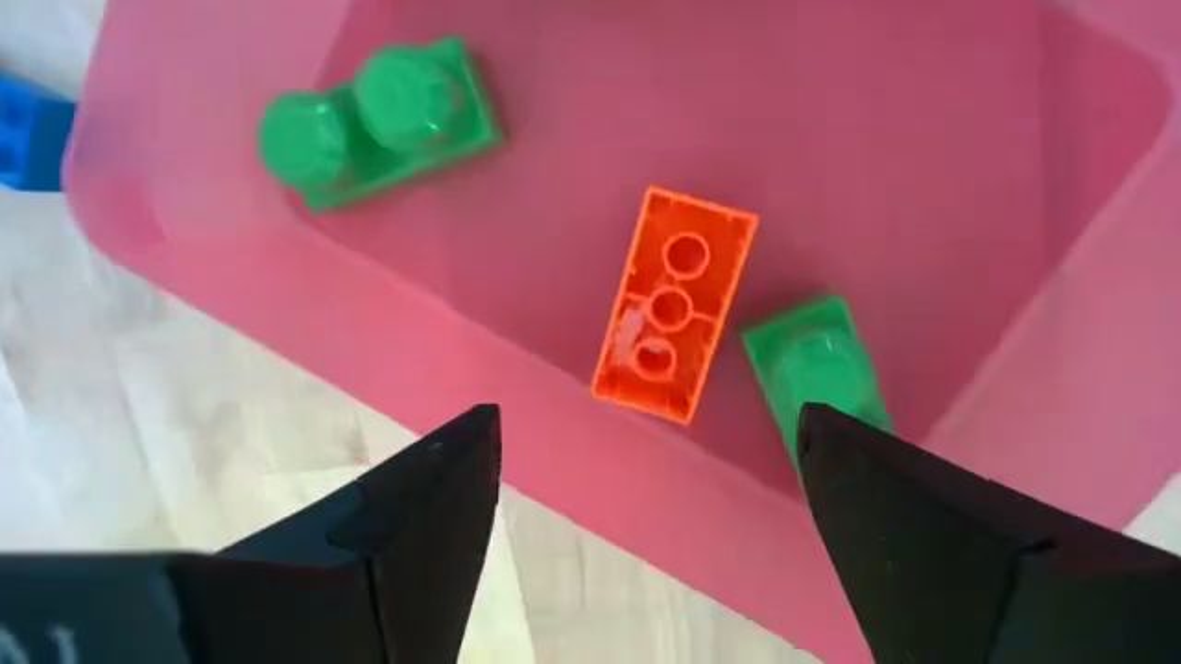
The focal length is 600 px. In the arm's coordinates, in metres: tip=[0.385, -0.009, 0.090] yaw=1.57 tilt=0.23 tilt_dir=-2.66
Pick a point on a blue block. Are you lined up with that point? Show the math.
Blue block: pixel (34, 111)
Where the gripper would land: (655, 372)
Error right in the image ≈ -0.199 m
Error up in the image ≈ 0.080 m
Image right, in the arm's axes = (cos(yaw), sin(yaw)) = (cos(1.57), sin(1.57)) = (0.001, 1.000)
Image up, in the arm's axes = (-sin(yaw), cos(yaw)) = (-1.000, 0.001)
Move = error right × image right + error up × image up = -0.199 × (0.001, 1.000) + 0.080 × (-1.000, 0.001) = (-0.080, -0.199) m
Target = tip + move = (0.385, -0.009) + (-0.080, -0.199) = (0.305, -0.208) m
Length of the move = √((-0.080)² + (-0.199)²) = 0.214 m
Lined up (within 0.02 m)? 0.214 ≥ 0.02, so no
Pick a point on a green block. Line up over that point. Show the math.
Green block: pixel (355, 137)
Where the gripper would land: (655, 372)
Error right in the image ≈ -0.084 m
Error up in the image ≈ 0.066 m
Image right, in the arm's axes = (cos(yaw), sin(yaw)) = (cos(1.57), sin(1.57)) = (0.001, 1.000)
Image up, in the arm's axes = (-sin(yaw), cos(yaw)) = (-1.000, 0.001)
Move = error right × image right + error up × image up = -0.084 × (0.001, 1.000) + 0.066 × (-1.000, 0.001) = (-0.066, -0.084) m
Target = tip + move = (0.385, -0.009) + (-0.066, -0.084) = (0.319, -0.093) m
Length of the move = √((-0.066)² + (-0.084)²) = 0.107 m
Lined up before moving (within 0.02 m)? 0.107 ≥ 0.02, so no
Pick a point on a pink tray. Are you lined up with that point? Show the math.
Pink tray: pixel (942, 137)
Where the gripper would land: (655, 372)
Error right in the image ≈ 0.083 m
Error up in the image ≈ 0.066 m
Image right, in the arm's axes = (cos(yaw), sin(yaw)) = (cos(1.57), sin(1.57)) = (0.001, 1.000)
Image up, in the arm's axes = (-sin(yaw), cos(yaw)) = (-1.000, 0.001)
Move = error right × image right + error up × image up = 0.083 × (0.001, 1.000) + 0.066 × (-1.000, 0.001) = (-0.066, 0.083) m
Target = tip + move = (0.385, -0.009) + (-0.066, 0.083) = (0.319, 0.074) m
Length of the move = √((-0.066)² + 0.083²) = 0.106 m
Lined up (within 0.02 m)? 0.106 ≥ 0.02, so no
